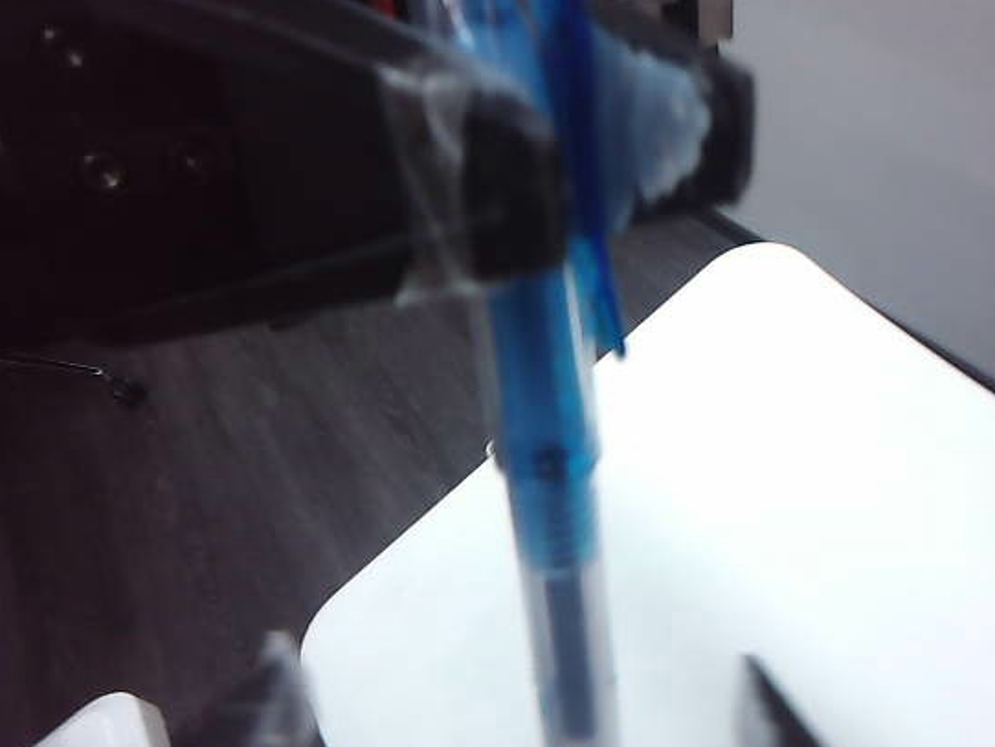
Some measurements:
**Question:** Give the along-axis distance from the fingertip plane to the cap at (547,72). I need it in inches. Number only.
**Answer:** 0.8

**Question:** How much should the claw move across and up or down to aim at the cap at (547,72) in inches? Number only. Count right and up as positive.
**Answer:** [+0.2, +2.4]

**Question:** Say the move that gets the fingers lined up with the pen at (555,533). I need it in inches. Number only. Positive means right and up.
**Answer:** [+0.2, +0.4]

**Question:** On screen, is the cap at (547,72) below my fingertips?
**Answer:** no

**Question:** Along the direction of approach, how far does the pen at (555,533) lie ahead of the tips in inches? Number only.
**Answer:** 0.5

